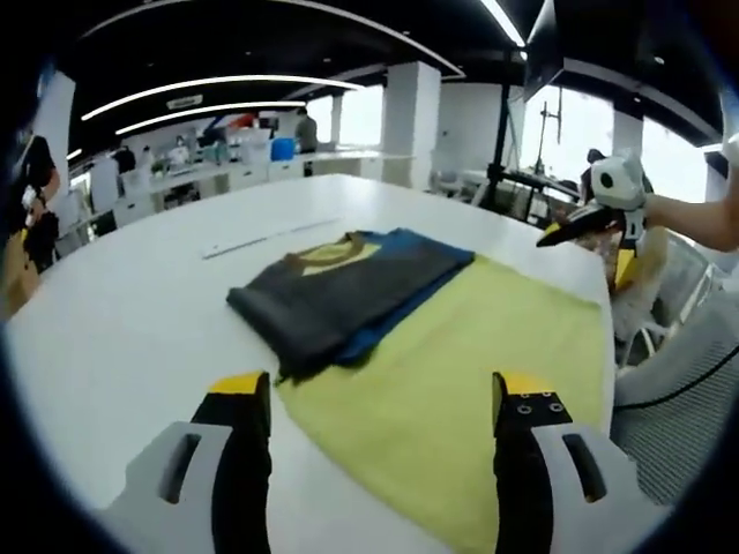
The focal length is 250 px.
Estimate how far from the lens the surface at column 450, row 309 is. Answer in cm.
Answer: 27.0 cm
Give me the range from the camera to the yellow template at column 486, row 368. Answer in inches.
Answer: 7.7 in
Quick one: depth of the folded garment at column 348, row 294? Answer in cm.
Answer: 27.4 cm
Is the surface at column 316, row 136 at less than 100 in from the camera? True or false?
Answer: False
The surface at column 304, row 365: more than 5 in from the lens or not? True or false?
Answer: True
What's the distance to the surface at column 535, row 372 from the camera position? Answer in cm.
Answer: 18.6 cm
